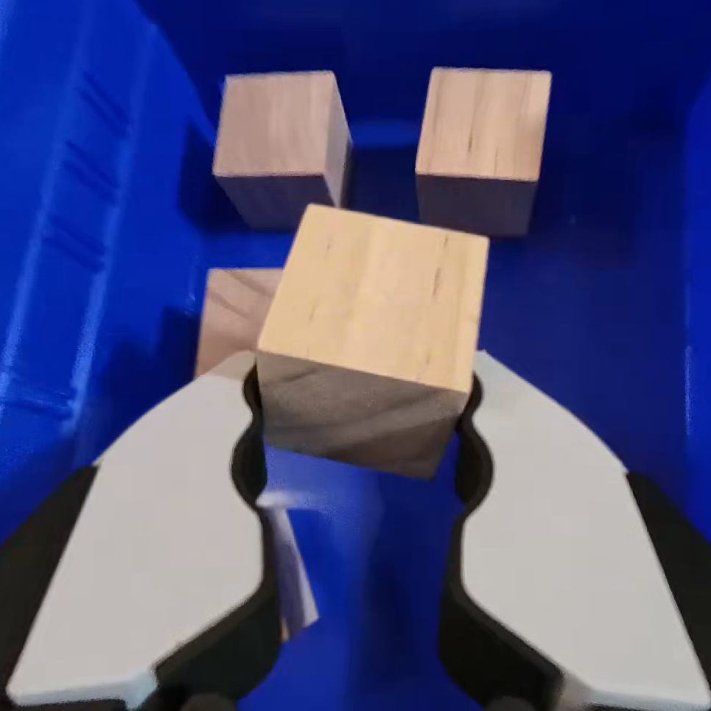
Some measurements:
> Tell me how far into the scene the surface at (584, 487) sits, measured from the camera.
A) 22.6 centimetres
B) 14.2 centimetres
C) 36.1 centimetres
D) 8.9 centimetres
D
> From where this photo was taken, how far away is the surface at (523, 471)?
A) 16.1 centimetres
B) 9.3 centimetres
B
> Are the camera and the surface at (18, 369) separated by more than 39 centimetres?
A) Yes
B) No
B
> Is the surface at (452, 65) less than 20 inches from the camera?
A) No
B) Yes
B
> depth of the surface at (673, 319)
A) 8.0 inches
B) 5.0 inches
A
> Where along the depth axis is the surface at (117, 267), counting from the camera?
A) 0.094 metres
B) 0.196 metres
B
